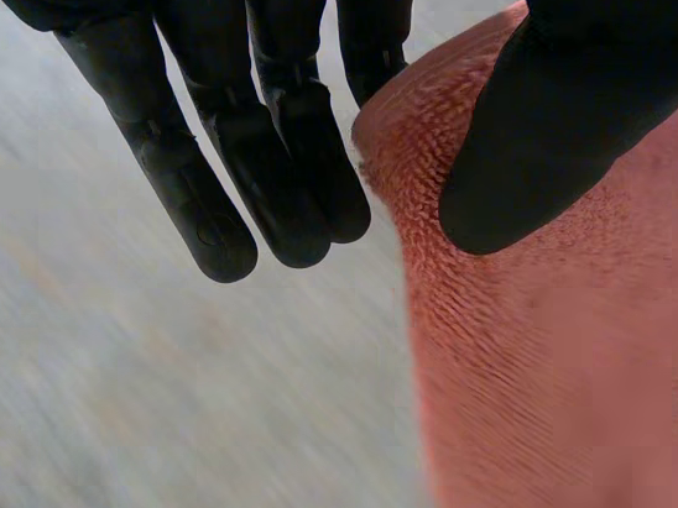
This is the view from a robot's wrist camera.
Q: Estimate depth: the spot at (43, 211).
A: It's 23.1 in away.
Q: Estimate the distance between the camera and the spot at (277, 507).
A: The camera is 21.2 in from the spot at (277, 507).
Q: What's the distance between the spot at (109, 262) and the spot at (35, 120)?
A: 7.9 in
